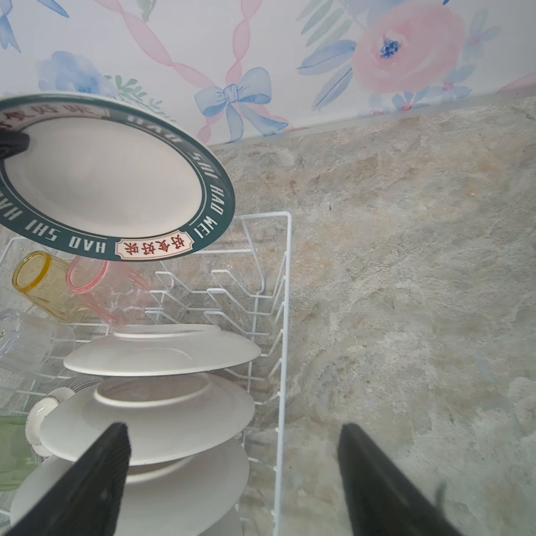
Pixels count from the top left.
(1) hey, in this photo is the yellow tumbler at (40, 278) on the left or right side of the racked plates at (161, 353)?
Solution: left
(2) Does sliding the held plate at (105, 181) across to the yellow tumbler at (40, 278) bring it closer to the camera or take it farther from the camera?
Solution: farther
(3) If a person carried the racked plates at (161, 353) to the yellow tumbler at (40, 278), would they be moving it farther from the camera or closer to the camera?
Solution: farther
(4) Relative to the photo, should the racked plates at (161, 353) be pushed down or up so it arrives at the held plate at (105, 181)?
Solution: up
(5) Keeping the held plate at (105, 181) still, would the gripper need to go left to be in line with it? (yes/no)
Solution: yes
